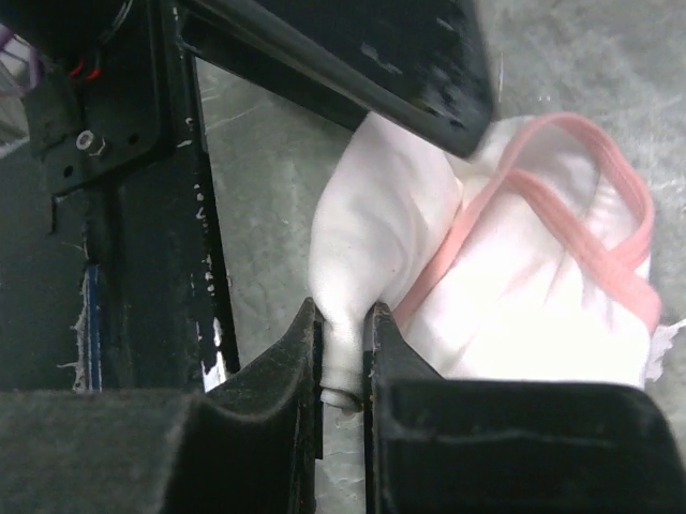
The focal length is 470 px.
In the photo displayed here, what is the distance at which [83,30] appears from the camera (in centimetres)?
23.7

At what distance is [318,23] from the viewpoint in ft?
0.26

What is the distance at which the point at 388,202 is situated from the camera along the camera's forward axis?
0.459ft

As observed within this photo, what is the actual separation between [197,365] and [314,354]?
0.10m

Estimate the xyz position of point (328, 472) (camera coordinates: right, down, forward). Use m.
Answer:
(-0.002, 0.032, 0.069)

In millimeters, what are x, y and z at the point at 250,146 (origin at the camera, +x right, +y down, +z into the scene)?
(-41, -49, 209)

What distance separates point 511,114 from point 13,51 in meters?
0.31

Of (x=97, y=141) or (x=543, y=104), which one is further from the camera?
(x=97, y=141)

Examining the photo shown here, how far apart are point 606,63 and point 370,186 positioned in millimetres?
98

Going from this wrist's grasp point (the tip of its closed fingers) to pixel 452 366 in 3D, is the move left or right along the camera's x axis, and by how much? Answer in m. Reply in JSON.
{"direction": "right", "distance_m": 0.029}

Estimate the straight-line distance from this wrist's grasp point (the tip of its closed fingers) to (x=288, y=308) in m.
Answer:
0.04

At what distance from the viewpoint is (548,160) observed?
0.15 meters

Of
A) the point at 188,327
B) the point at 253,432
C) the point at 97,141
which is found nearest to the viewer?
the point at 253,432

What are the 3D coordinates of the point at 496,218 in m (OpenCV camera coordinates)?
(0.051, -0.012, 0.150)

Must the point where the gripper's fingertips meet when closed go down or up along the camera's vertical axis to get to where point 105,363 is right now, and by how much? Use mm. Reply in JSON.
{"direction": "down", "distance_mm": 27}

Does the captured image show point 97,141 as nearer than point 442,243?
No

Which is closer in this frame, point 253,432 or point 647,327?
point 253,432

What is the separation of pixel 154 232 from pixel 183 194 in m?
0.02

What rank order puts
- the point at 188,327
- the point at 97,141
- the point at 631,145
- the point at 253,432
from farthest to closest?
the point at 97,141 → the point at 188,327 → the point at 631,145 → the point at 253,432

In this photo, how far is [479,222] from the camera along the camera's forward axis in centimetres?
15.1

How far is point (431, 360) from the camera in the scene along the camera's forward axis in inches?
5.56

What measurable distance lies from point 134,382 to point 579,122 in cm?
19.5

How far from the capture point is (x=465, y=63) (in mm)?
89

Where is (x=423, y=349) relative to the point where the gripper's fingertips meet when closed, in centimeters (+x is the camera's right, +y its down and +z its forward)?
(2.1, 1.1, -0.5)

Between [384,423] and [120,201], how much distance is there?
226 millimetres

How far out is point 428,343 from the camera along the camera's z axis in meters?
0.14

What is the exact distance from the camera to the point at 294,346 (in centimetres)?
10.6
